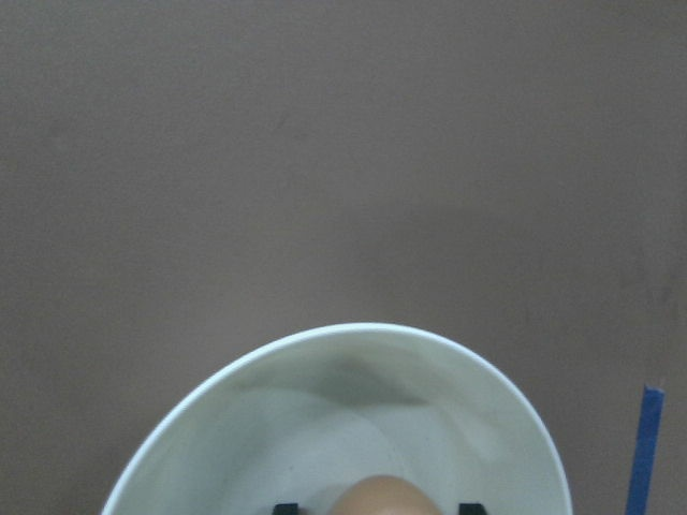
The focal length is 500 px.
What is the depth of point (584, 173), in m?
0.20
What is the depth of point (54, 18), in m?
0.14
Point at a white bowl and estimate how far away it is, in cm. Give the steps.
Location: (354, 332)
Endpoints: (163, 418), (540, 418)
Apparent span = 540 − 163 = 377 px
Actual span ≈ 9.6 cm
Distance from the camera = focal length × actual span ÷ apparent span = 500 × 9.6 ÷ 377 = 12.7 cm
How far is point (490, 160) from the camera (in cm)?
18.5
